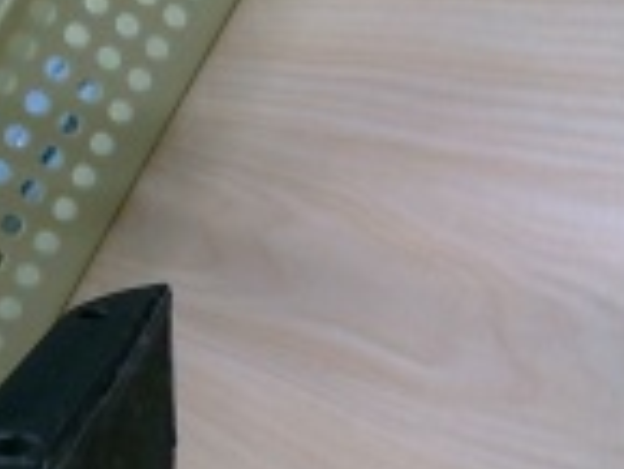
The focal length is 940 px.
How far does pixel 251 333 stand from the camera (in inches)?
11.67

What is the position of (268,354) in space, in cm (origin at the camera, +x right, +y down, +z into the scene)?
(-1.3, 3.7, 28.6)

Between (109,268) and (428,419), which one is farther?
(109,268)

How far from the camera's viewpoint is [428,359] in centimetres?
24.1

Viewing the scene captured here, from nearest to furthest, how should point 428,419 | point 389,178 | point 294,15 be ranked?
point 428,419 → point 389,178 → point 294,15

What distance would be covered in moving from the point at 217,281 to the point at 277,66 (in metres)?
0.090

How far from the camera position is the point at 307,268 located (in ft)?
0.958

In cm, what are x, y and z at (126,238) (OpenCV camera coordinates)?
(-7.4, 0.2, 38.0)

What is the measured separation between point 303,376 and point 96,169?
0.506ft

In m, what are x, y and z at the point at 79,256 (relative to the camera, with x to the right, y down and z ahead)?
(-0.094, 0.009, 0.385)

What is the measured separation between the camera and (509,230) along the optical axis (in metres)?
0.241

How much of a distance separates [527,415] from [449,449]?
0.022 m

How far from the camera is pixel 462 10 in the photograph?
298 mm

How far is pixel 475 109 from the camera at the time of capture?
27.2 centimetres

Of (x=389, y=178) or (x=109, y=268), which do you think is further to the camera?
(x=109, y=268)

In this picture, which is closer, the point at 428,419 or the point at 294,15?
the point at 428,419

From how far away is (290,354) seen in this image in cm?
27.8

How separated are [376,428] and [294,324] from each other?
0.053m

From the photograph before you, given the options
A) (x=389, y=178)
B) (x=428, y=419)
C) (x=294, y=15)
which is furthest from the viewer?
(x=294, y=15)

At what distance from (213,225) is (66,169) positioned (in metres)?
0.072

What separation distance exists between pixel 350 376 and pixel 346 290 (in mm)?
28

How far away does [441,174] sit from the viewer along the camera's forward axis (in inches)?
10.58

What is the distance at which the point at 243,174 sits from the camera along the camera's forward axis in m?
0.342
